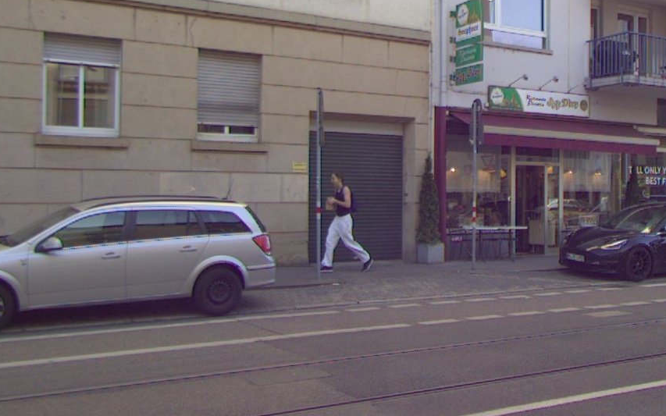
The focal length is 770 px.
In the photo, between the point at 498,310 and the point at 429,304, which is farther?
the point at 429,304

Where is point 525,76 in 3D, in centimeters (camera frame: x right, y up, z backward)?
(449, 295, -1752)

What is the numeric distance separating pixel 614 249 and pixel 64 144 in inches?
384

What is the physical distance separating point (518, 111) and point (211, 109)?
718 centimetres

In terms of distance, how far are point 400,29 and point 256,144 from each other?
3.89 m

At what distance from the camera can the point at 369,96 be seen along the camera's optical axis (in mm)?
15886

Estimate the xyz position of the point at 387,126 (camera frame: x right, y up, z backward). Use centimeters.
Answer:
(119, 167, -1648)

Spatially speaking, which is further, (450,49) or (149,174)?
(450,49)

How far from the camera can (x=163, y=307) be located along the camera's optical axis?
10.9 metres

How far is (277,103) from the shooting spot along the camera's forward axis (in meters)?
15.1

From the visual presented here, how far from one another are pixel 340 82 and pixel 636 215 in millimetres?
6966

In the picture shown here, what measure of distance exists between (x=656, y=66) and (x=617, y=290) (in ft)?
38.2

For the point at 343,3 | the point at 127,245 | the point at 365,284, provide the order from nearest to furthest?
the point at 127,245
the point at 365,284
the point at 343,3

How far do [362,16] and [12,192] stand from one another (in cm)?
705

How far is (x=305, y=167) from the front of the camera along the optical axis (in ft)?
51.2

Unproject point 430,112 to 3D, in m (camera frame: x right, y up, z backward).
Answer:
(2.13, 2.01, -16.55)

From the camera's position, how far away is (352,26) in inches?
615

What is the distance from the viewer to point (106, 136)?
1384cm

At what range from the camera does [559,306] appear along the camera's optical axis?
9845mm

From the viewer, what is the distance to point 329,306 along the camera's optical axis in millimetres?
10785

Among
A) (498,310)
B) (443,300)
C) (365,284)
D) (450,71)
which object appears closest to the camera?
(498,310)

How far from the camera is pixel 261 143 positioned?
49.1ft

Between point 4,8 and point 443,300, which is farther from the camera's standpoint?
point 4,8
